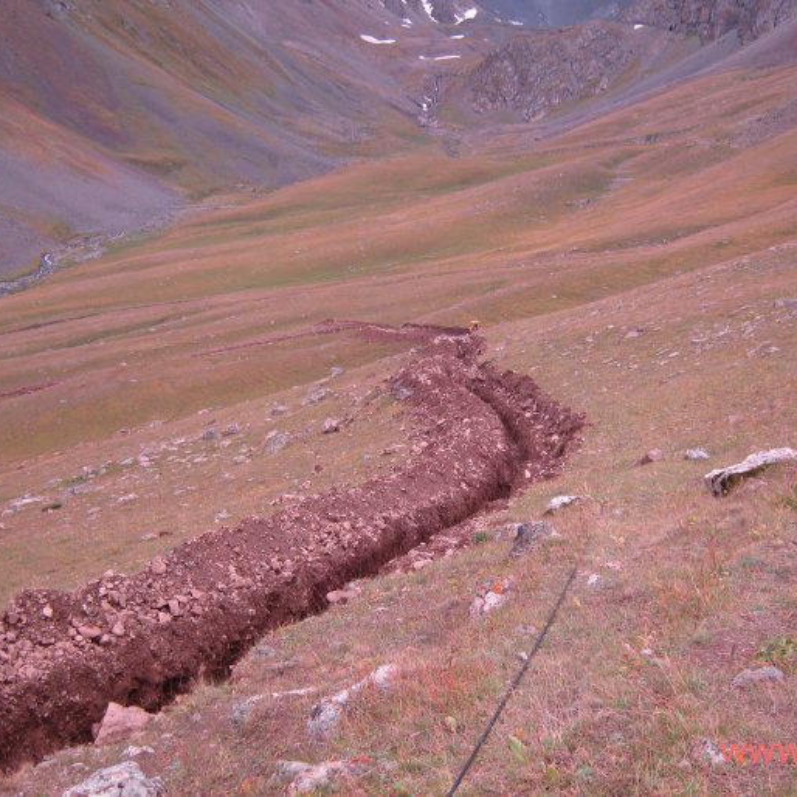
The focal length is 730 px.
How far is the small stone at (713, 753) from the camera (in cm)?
667.6
